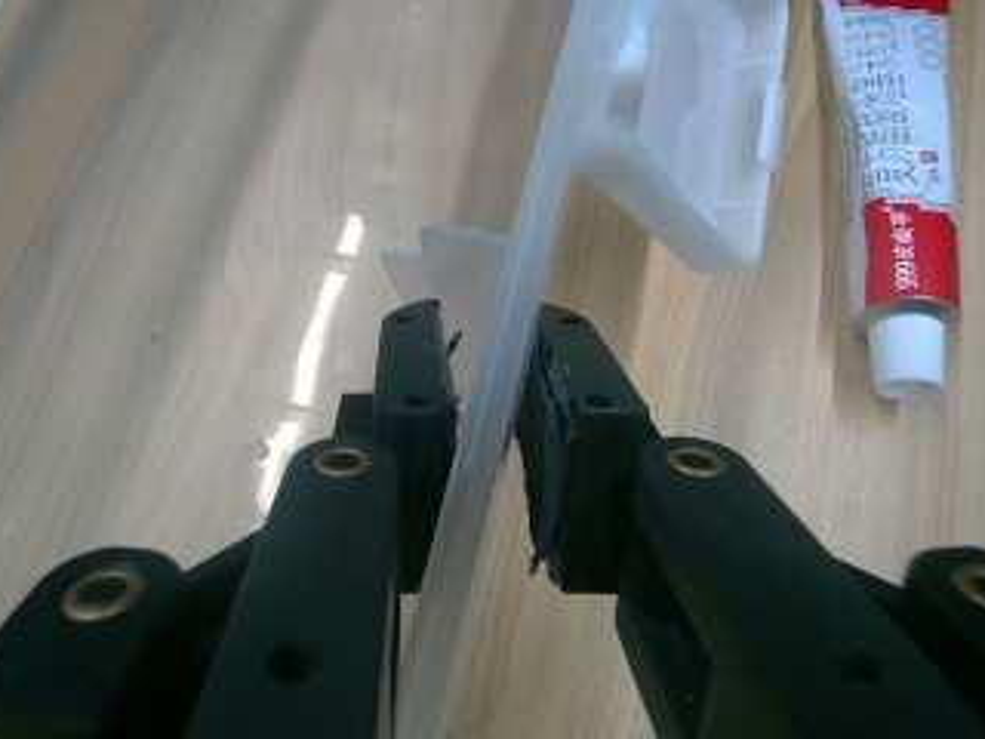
1. The lid @ (906, 334) — real length? Give it in millimetres. A rough figure will do.
20
